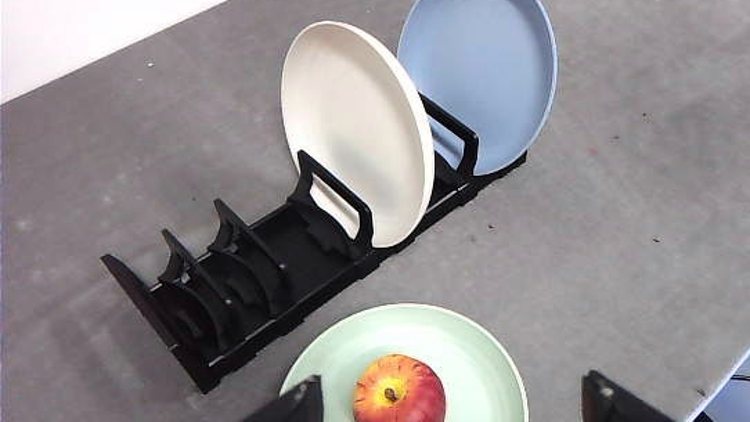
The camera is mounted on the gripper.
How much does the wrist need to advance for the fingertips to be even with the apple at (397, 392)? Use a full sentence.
Ignoring sideways offset, the apple at (397, 392) is ahead of the fingertips along the gripper's axis by 11.4 in.
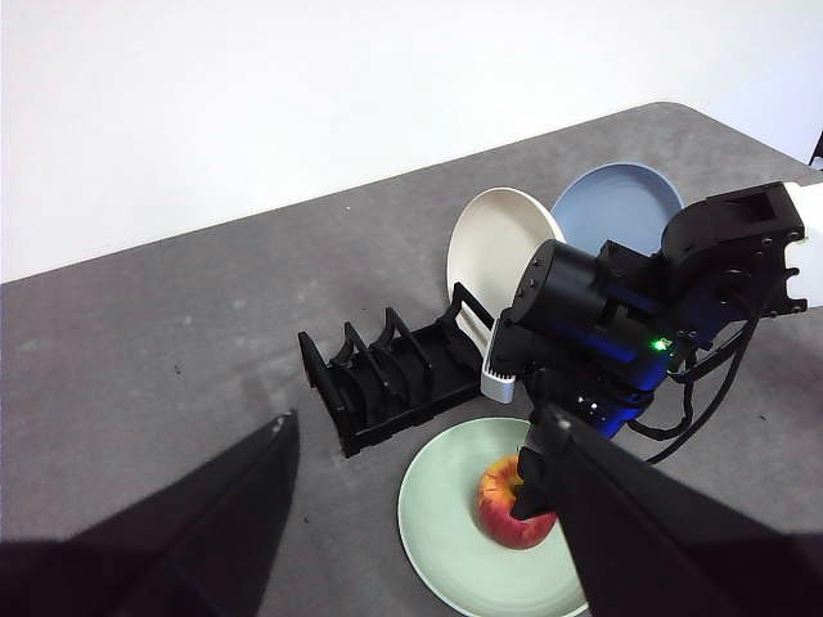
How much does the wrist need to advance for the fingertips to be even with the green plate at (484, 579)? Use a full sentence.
Ignoring sideways offset, the green plate at (484, 579) is ahead of the fingertips along the gripper's axis by 10.9 in.
